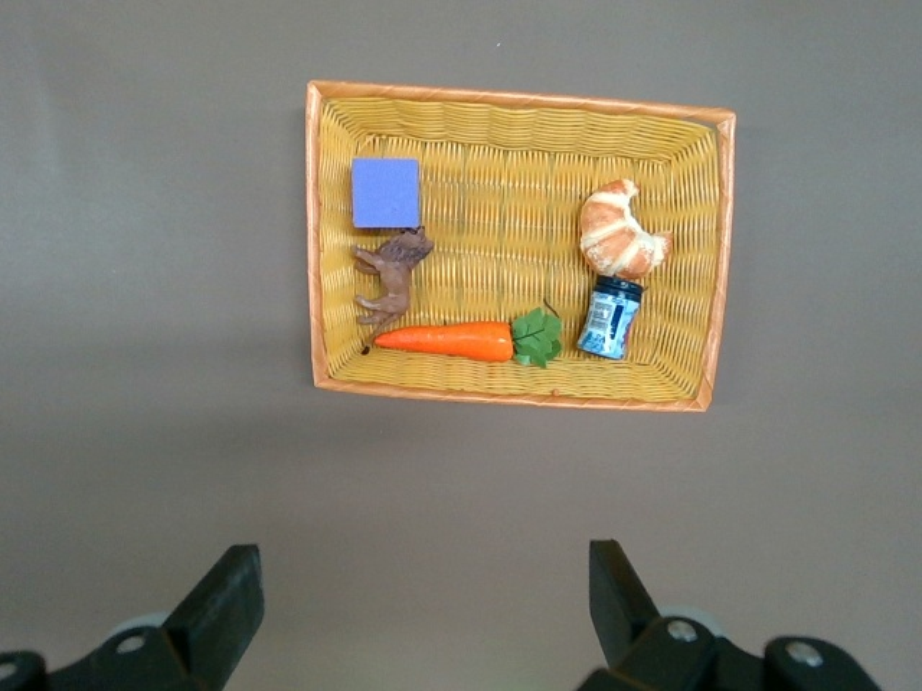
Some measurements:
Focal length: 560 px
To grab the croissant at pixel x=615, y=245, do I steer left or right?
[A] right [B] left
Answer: A
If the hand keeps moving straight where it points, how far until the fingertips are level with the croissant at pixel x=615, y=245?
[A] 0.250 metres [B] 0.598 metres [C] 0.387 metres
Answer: C
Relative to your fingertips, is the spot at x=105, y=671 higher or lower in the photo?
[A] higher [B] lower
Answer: B
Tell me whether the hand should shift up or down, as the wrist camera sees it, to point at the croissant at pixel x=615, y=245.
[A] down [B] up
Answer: B
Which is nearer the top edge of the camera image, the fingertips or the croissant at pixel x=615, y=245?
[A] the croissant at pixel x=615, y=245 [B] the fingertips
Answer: A
